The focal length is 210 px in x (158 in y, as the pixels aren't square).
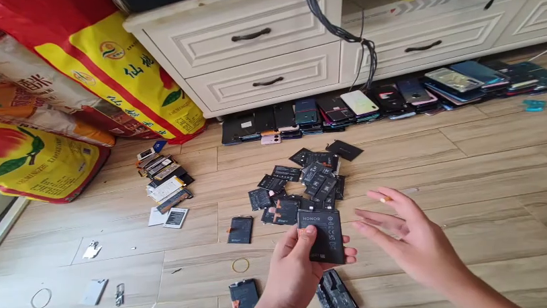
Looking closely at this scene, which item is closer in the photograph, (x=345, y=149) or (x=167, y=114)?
(x=345, y=149)

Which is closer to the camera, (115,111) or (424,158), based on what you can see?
(424,158)

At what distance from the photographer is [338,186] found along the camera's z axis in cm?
59.4

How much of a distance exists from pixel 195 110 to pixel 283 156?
41.8 centimetres

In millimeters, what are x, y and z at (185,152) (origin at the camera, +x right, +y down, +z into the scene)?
(-353, -5, 840)

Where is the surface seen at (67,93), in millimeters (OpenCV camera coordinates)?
(-675, -261, 684)

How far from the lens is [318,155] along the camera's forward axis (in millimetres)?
636

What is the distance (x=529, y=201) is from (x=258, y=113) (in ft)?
2.744

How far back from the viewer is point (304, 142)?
29.06 inches

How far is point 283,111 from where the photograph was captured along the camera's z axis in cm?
79.7

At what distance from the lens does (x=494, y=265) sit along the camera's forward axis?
453 mm

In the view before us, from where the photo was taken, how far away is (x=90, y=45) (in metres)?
0.495

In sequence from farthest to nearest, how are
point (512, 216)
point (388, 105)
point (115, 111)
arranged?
point (115, 111)
point (388, 105)
point (512, 216)

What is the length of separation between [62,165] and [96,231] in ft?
1.113

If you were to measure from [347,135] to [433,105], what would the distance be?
310mm

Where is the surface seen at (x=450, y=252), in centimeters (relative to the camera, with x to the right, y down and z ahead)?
(20.0, 14.7, 23.6)

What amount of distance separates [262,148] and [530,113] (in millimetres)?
869

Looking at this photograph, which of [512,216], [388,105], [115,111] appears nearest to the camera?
[512,216]

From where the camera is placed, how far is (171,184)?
726 mm

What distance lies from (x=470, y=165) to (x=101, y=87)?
1.093 m

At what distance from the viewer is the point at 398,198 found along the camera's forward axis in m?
0.290

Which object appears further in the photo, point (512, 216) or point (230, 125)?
point (230, 125)

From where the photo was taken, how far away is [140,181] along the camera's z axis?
2.689 feet
